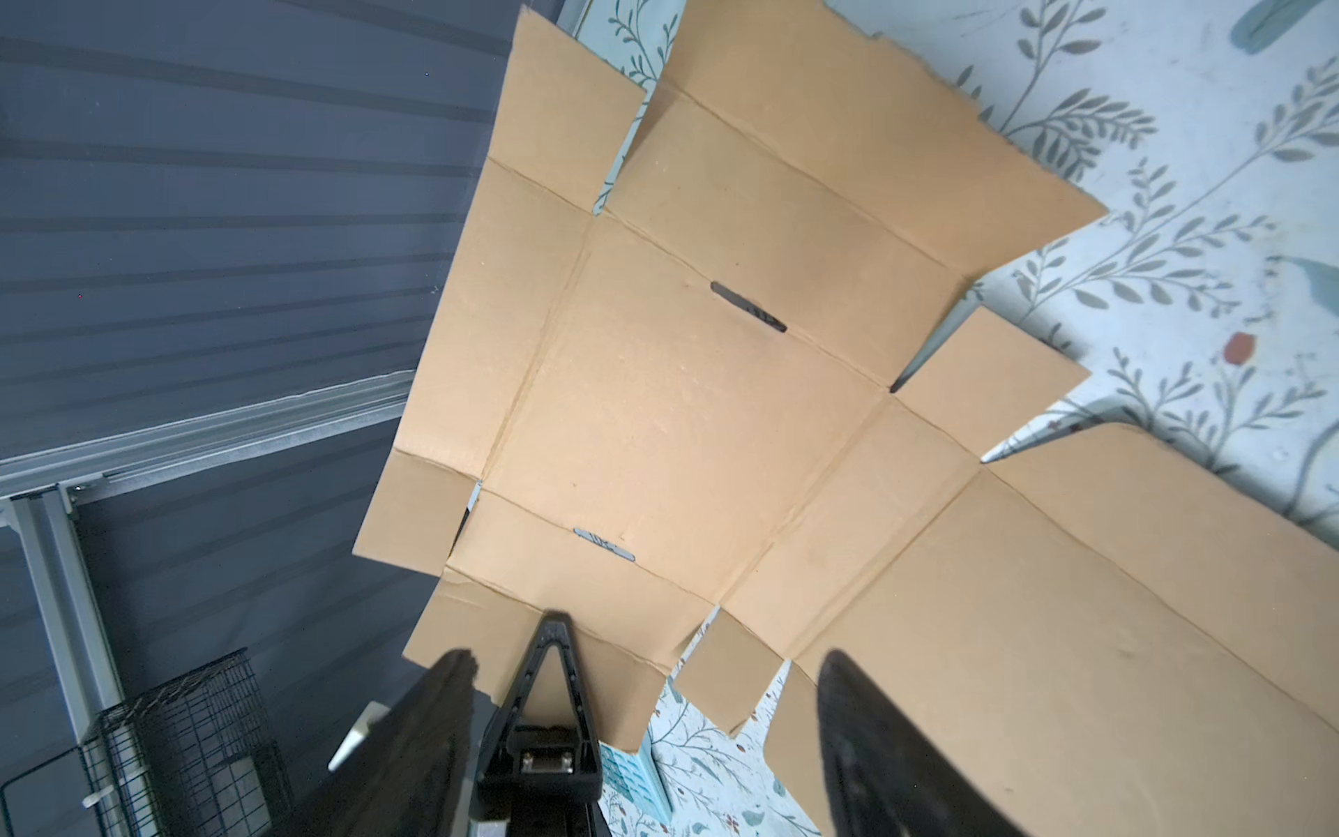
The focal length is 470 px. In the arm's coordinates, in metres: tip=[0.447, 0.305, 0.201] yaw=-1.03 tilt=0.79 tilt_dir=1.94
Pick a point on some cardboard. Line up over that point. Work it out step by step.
Cardboard: at (687, 405)
Where the gripper would land: (935, 428)
Error right in the image ~ -0.097 m
Error up in the image ~ 0.001 m
Image right, in the arm's axes = (cos(yaw), sin(yaw)) = (cos(-1.03), sin(-1.03)) = (0.515, -0.857)
Image up, in the arm's axes = (-sin(yaw), cos(yaw)) = (0.857, 0.515)
Move = error right * image right + error up * image up = -0.097 * (0.515, -0.857) + 0.001 * (0.857, 0.515) = (-0.049, 0.084) m
Goal = tip + move = (0.447, 0.305) + (-0.049, 0.084) = (0.398, 0.389) m
Length of the move = sqrt((-0.049)**2 + 0.084**2) = 0.097 m
Lined up before moving (within 0.02 m)? 0.097 >= 0.02, so no
